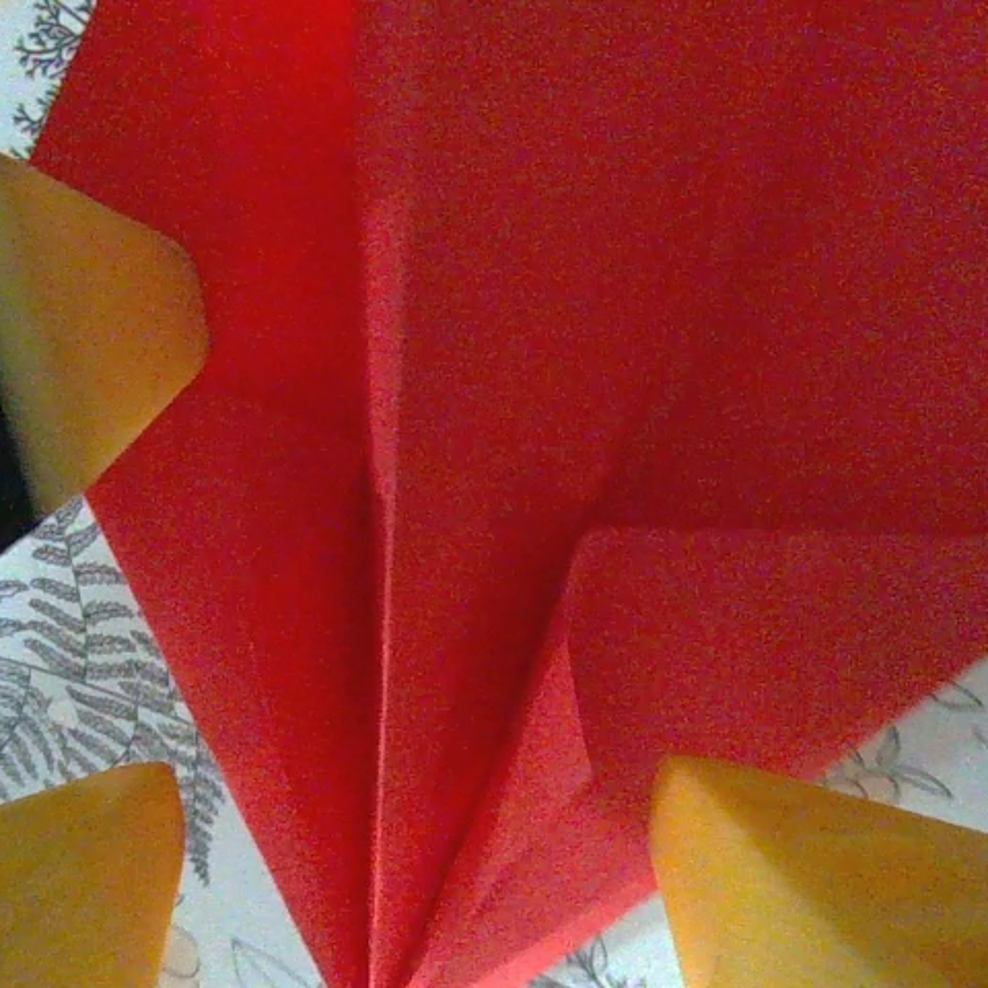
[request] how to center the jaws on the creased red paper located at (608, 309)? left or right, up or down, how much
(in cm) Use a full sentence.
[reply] Lining the jaws up with the creased red paper located at (608, 309) requires a translation of 2.5 cm to the right and 4.9 cm up.
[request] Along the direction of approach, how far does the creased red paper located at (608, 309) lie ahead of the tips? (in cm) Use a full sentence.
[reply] Along the gripper's pointing direction, the creased red paper located at (608, 309) lies ahead of the fingertips by 3.4 cm.
